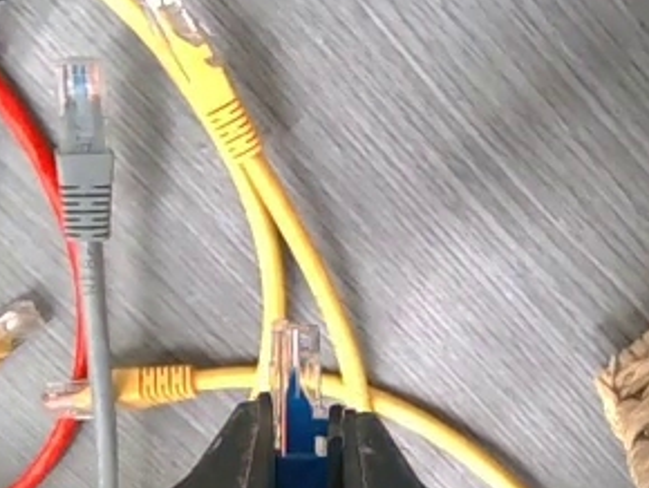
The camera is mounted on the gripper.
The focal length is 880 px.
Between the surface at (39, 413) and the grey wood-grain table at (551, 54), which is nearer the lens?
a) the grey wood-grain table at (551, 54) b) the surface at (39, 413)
a
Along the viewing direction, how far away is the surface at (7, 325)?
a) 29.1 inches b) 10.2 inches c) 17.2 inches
b
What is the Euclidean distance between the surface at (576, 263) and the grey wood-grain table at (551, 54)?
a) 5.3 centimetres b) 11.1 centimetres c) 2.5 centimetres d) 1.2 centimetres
a
